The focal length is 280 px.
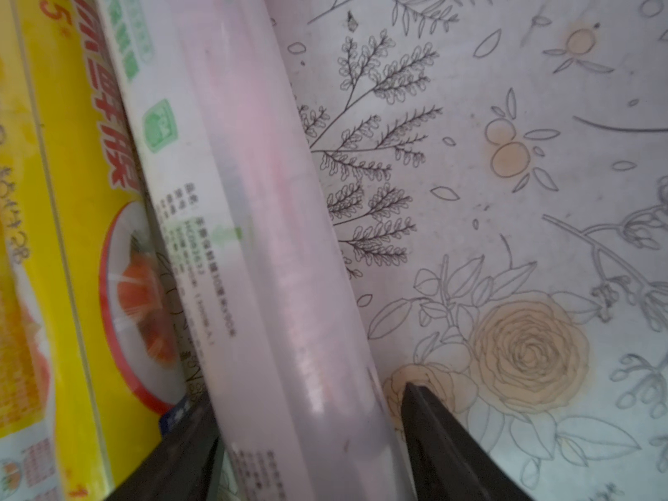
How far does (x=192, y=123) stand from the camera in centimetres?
6.8

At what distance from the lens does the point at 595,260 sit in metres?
0.101

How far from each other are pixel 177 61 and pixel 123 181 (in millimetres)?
46

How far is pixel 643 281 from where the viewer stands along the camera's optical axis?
0.101 m

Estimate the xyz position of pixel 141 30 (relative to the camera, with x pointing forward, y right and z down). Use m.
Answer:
(0.068, -0.050, -0.053)

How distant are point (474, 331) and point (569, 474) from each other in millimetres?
56

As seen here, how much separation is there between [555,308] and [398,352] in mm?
54

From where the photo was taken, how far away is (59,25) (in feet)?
0.269

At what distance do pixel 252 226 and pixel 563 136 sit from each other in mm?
106

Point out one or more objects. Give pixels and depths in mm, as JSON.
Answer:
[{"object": "floral tablecloth", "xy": [524, 174], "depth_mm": 101}, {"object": "outer yellow rolls", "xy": [60, 216], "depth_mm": 78}]

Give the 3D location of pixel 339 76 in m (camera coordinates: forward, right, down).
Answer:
(0.102, 0.002, -0.059)

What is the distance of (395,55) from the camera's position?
0.101 meters

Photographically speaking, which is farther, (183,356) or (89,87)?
(183,356)

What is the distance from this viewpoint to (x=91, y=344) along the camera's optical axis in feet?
0.260

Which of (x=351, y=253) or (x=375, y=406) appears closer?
(x=375, y=406)

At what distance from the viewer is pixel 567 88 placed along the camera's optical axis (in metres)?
0.099

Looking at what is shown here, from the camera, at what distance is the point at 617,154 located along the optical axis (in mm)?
100
